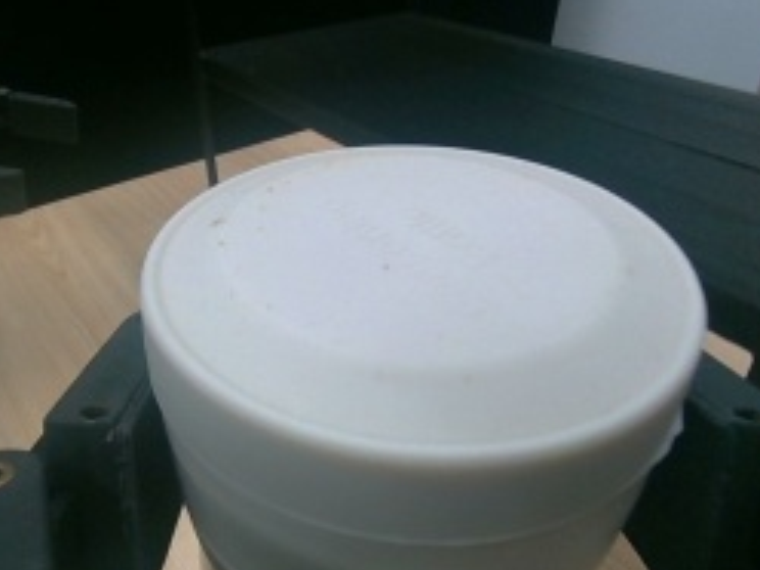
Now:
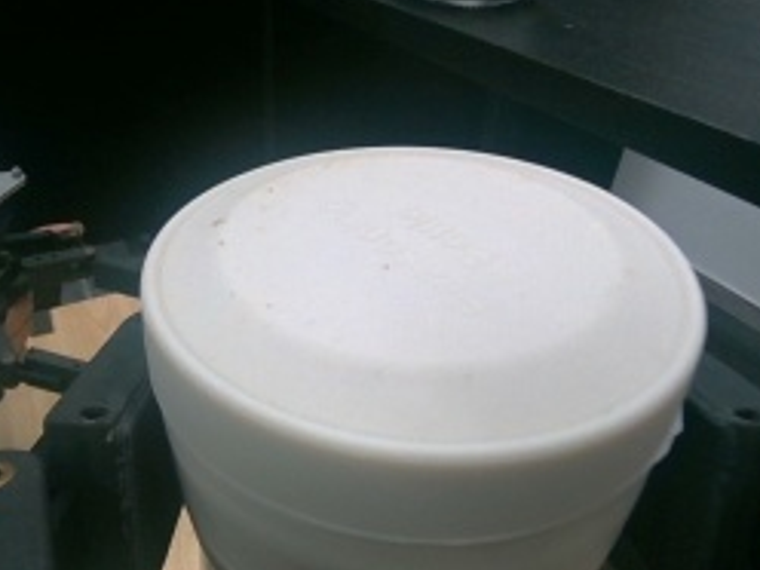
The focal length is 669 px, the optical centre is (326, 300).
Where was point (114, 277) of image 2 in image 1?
[45, 117]
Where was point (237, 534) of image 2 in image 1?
on the gripper
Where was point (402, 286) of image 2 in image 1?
moved
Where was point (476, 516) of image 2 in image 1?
on the gripper
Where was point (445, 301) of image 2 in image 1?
moved
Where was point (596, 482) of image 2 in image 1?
on the gripper
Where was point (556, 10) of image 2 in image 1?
out of view
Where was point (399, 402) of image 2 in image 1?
moved
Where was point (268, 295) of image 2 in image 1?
moved
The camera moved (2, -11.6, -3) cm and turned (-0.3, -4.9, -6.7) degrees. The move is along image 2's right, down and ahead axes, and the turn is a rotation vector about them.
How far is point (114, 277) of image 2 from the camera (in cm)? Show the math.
In image 1: (45, 117)
Lens distortion: small
Without the rotation = (45, 117) rotated by (0.3, 4.9, 6.7) degrees = (132, 91)
Parallax in y = 91 − 277 = -186 px
Pixels from centre = 91 − 300 = -209 px
Depth = (focal length × move down − pixels from centre × move ahead) ÷ parallax = (669 × (-11.6) − (-209) × (-3)) ÷ (-186) = (-7760.4 − 627) ÷ (-186) = -8387.4 ÷ (-186) = 45.1 cm
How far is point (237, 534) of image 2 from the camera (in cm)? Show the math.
In image 1: it moves with the camera, so can't triangulate
Depth by eye ≈ 6.2 cm
